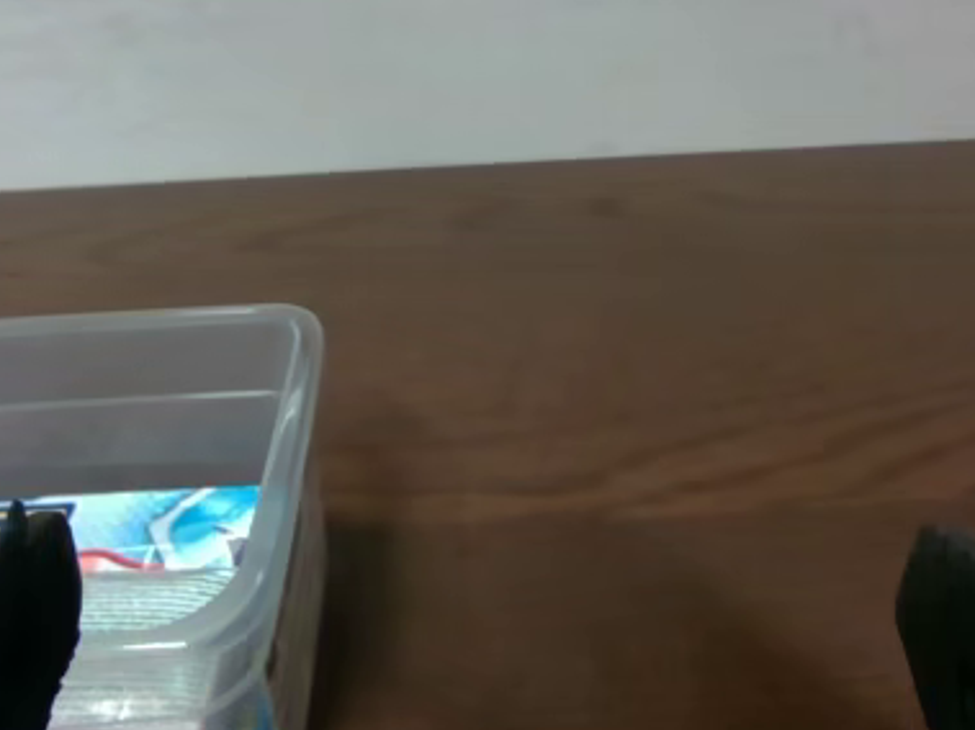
> How much approach distance remains between the fingertips and the box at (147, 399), in millimeters? Leave out the unit.
176
> The box - right of the hand or not?
no
